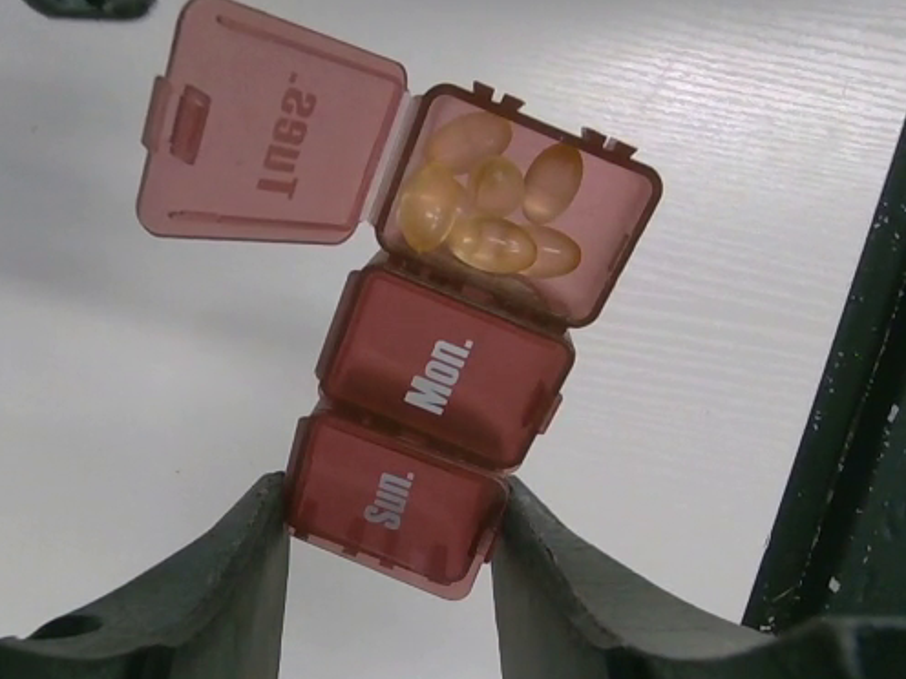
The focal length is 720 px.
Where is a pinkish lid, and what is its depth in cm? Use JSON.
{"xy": [285, 134], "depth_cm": 9.9}
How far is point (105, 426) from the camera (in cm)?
34.3
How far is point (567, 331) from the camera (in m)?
0.118
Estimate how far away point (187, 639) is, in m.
0.077
